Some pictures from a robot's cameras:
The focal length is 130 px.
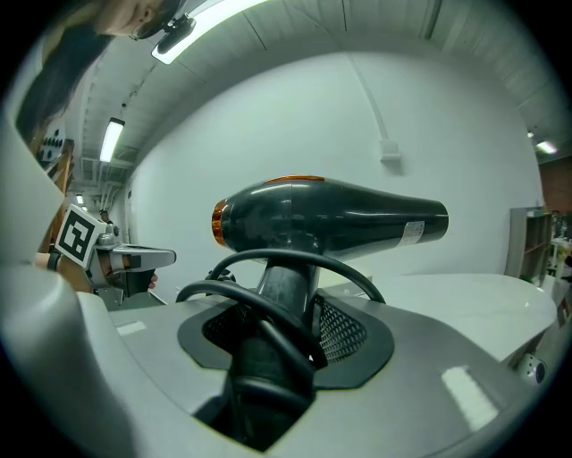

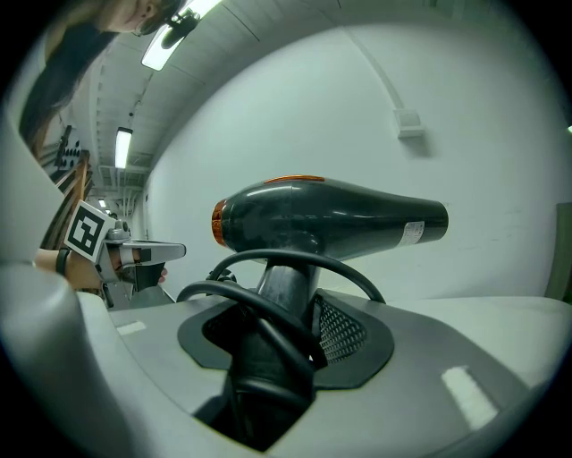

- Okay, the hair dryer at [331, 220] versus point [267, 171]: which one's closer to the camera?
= hair dryer at [331, 220]
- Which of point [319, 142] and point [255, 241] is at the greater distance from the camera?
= point [319, 142]
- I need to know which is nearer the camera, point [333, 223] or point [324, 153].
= point [333, 223]
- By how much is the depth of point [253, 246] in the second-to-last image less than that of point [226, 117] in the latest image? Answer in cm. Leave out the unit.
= 56.4
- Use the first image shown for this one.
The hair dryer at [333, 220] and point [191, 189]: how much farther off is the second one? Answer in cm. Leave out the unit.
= 80.5
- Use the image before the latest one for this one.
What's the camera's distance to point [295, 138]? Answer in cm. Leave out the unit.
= 60.9
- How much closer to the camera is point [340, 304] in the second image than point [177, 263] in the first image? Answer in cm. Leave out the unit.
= 96.9
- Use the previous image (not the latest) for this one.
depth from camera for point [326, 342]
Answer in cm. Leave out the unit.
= 7.9
